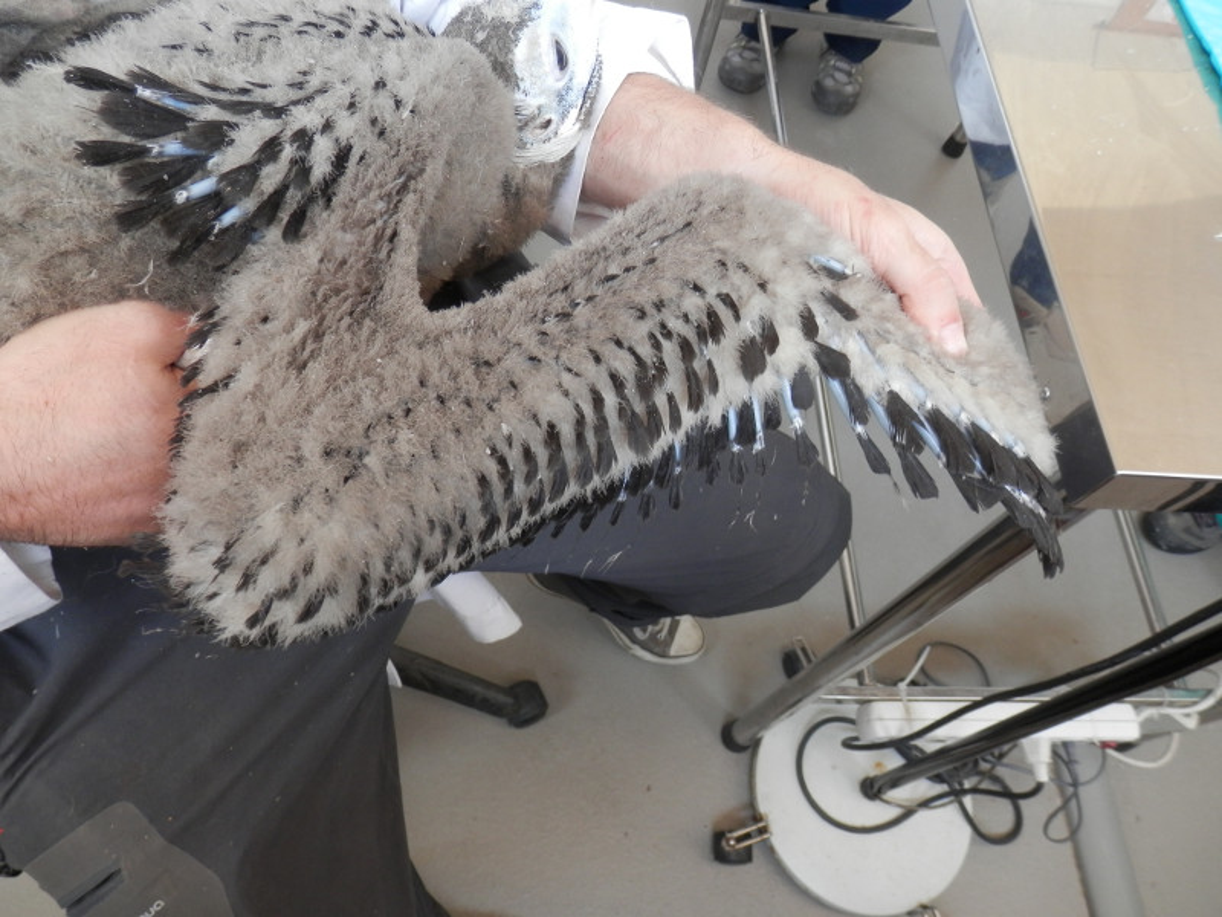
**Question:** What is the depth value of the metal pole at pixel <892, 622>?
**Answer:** 76.3 centimetres

